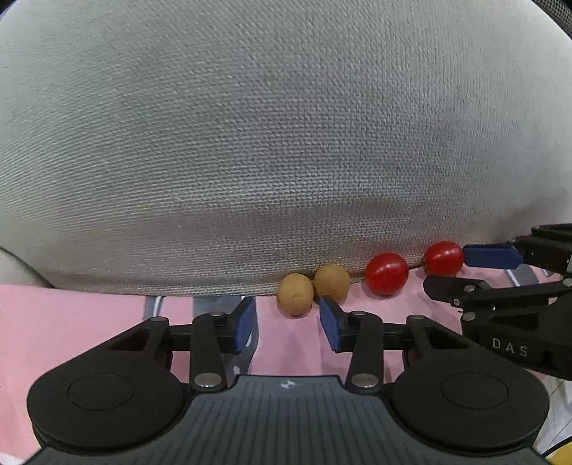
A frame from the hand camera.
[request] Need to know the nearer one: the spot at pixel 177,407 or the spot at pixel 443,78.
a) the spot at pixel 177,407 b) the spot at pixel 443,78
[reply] a
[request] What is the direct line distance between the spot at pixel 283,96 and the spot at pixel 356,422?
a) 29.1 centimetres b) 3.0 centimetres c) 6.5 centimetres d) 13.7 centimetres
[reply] d
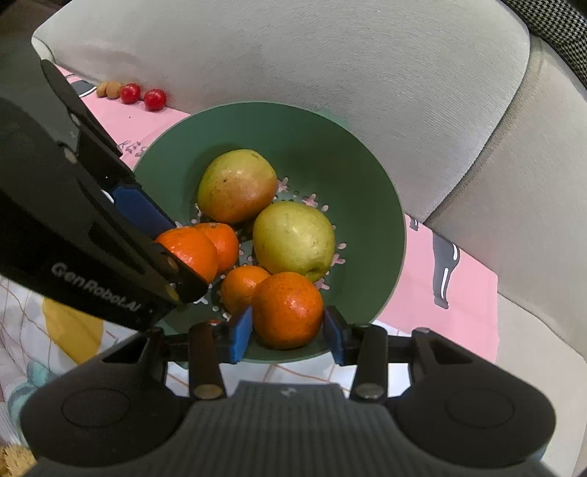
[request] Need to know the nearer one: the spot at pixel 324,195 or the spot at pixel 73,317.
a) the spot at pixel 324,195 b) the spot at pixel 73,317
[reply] b
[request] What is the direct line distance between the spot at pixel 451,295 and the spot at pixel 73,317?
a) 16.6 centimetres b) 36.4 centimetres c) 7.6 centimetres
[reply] b
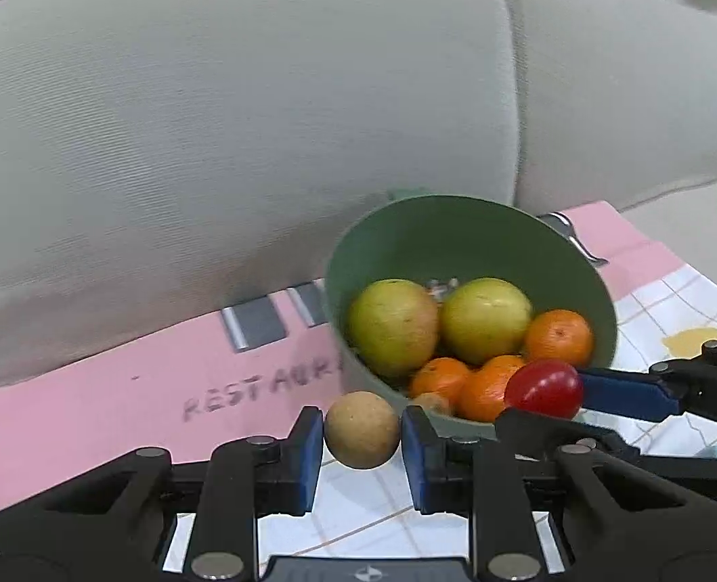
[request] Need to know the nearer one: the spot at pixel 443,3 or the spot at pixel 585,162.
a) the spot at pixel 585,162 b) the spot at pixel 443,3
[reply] b
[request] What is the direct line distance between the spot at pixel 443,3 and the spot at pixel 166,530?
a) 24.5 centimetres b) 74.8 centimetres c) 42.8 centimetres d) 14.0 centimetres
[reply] c
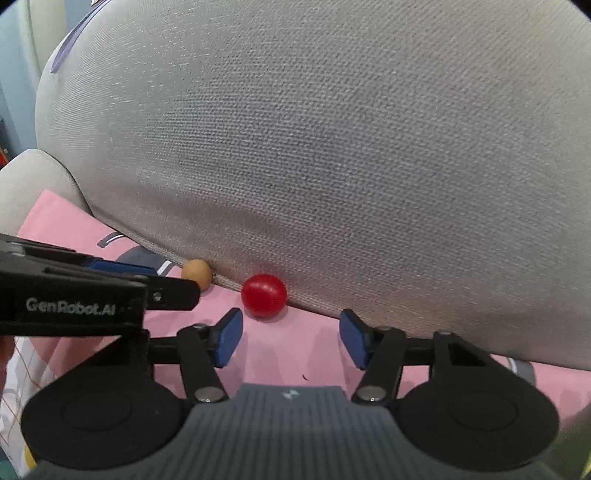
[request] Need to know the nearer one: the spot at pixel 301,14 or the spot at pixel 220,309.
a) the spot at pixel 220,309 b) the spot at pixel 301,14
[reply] b
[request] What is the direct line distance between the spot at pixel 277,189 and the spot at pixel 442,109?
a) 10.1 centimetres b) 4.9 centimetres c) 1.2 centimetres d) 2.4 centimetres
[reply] a
